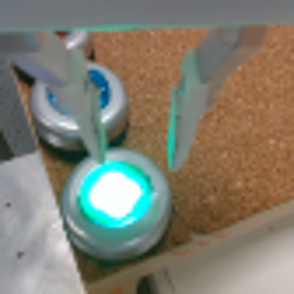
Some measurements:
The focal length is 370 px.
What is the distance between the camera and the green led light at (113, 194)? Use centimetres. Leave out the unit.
21.4
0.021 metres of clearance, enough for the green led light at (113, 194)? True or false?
False.
